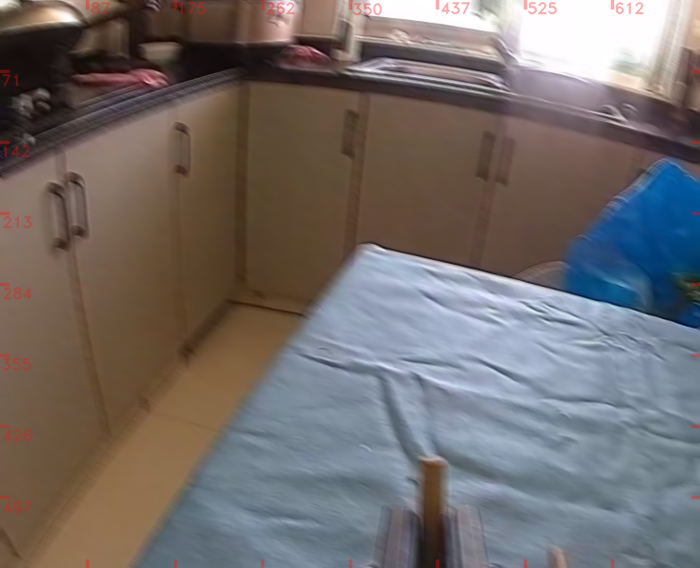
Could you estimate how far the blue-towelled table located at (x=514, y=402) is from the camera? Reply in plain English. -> That's 0.46 meters.
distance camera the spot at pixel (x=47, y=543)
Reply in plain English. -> 1.05 meters from the camera.
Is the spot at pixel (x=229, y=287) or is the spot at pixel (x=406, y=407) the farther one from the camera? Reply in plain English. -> The spot at pixel (x=229, y=287) is further away.
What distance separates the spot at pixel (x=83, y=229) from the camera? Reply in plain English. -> Looks like 1.07 meters.
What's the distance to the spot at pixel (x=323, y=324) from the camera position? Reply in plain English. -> It's about 0.53 meters away.
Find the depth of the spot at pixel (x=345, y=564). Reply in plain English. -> About 0.31 meters from the camera.
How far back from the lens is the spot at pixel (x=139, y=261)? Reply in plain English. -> Close to 1.31 meters.
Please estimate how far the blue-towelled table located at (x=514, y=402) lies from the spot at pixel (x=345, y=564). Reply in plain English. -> Around 0.21 meters, point to point.
